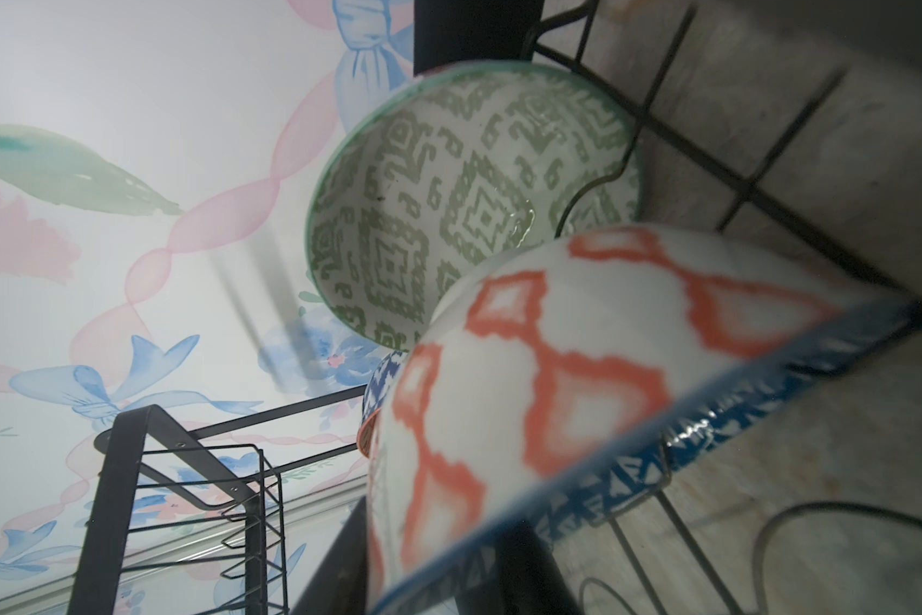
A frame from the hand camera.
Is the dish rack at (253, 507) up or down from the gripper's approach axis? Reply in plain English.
In the gripper frame, pointing straight at the dish rack at (253, 507) requires the gripper to move down.
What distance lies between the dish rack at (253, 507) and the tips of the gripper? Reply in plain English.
The gap between the jaw tips and the dish rack at (253, 507) is about 33.7 centimeters.
